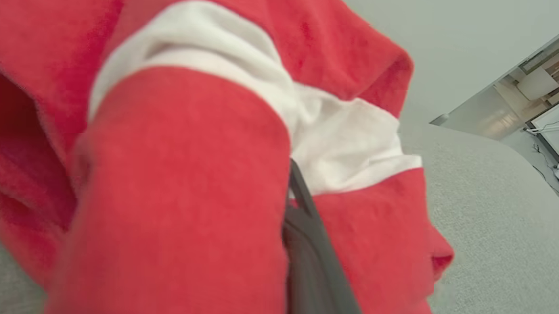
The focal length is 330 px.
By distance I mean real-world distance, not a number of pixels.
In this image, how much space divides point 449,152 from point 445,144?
0.051 feet

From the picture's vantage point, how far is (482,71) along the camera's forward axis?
888mm

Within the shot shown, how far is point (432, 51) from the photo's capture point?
2.457 ft

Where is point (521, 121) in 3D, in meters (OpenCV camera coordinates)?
(2.163, -0.316, 3.022)

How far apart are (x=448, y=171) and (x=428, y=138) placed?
0.052m

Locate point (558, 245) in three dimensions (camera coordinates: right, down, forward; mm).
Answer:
(400, 127, 491)

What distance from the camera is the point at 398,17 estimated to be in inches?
24.65

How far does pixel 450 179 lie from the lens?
0.409m

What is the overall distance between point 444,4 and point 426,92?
29.1cm

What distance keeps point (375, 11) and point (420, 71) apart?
260 mm

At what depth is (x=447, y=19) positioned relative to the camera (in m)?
0.675

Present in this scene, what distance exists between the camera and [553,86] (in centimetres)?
326.1

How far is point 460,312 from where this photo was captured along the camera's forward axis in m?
0.264

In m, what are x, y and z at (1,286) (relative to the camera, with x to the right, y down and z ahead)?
(-0.105, 0.050, 0.119)

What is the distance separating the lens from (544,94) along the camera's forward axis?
10.819 ft

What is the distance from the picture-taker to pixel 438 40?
720mm
